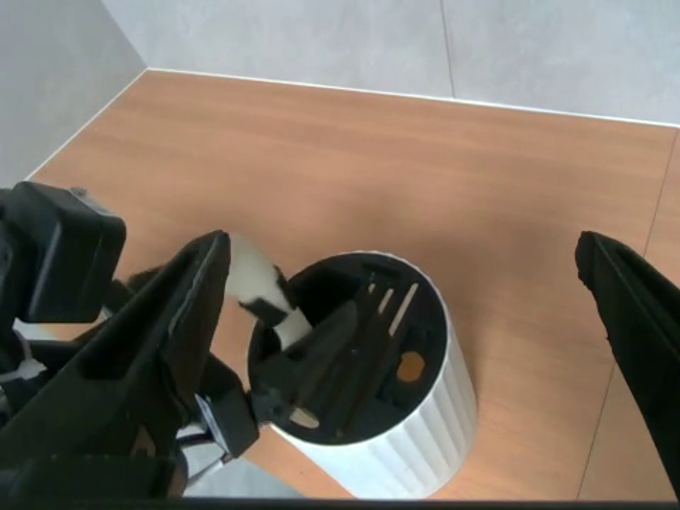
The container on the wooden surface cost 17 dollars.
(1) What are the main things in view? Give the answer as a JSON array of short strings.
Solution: ["white ribbed container with a dark inside", "black gripper parts", "wood-look surface", "grey panels"]
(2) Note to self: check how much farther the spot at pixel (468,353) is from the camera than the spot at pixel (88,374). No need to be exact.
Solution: 16 inches
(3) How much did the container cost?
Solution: 17 dollars
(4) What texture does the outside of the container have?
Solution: The outside has vertical ridges running down it.
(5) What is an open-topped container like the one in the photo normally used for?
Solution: It is normally used for holding things, such as utensils or other small items.
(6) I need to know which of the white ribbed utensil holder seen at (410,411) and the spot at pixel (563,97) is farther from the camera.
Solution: the spot at pixel (563,97)
